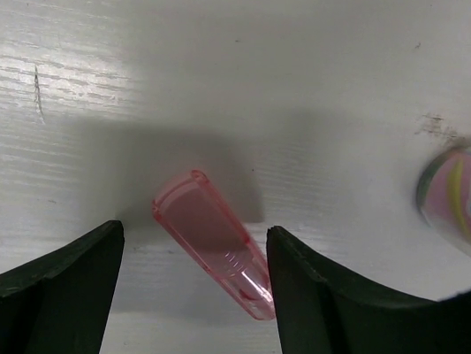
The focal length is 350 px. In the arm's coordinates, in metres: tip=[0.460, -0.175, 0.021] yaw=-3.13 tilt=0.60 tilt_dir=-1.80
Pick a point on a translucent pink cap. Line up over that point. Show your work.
Translucent pink cap: at (190, 208)
Where the gripper would land: (192, 230)
Gap right in the picture ≈ -0.001 m
Gap up in the picture ≈ 0.011 m
Picture right, in the arm's axes = (cos(yaw), sin(yaw)) = (cos(-3.13), sin(-3.13)) = (-1.000, -0.012)
Picture up, in the arm's axes = (-sin(yaw), cos(yaw)) = (0.012, -1.000)
Move = gap right · picture right + gap up · picture up = -0.001 · (-1.000, -0.012) + 0.011 · (0.012, -1.000) = (0.001, -0.011) m
New position = tip + move = (0.460, -0.175) + (0.001, -0.011) = (0.461, -0.186) m
Length of the move = √(0.001² + (-0.011)²) = 0.011 m
Lined up already (within 0.02 m)? 0.011 < 0.02, so yes
